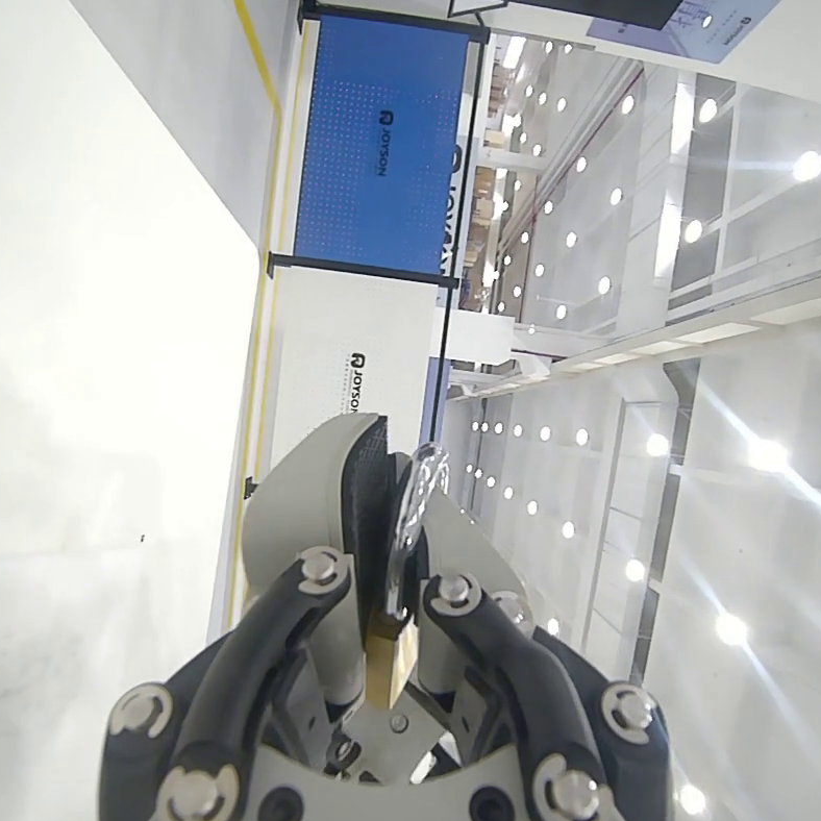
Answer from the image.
Give me the depth of the blue panel at (375, 154).
=> 2.99 m
I need the width of the blue panel at (375, 154).
=> 0.89 m
How long is the blue panel at (375, 154)?
=> 1.41 m
